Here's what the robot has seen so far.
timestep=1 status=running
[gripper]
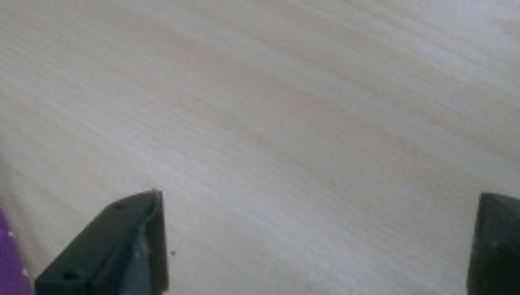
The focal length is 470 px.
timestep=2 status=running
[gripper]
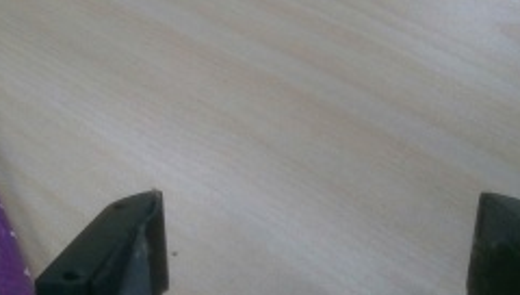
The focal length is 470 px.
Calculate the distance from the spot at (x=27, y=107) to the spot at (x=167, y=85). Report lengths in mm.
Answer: 51 millimetres
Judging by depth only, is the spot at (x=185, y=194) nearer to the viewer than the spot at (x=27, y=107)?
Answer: yes
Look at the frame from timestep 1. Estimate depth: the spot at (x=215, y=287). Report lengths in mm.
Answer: 128 millimetres
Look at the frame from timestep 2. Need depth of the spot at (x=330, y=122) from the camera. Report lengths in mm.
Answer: 155 millimetres
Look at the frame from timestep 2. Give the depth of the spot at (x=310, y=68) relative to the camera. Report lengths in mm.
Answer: 168 millimetres
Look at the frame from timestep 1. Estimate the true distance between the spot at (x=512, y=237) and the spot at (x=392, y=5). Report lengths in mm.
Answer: 123 millimetres
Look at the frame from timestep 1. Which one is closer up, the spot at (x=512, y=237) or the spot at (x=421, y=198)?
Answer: the spot at (x=512, y=237)
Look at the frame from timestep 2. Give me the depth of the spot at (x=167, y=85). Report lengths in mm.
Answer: 170 millimetres
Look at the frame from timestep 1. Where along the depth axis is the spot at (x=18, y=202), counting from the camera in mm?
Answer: 149 millimetres
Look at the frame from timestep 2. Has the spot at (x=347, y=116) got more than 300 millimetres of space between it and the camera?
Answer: no
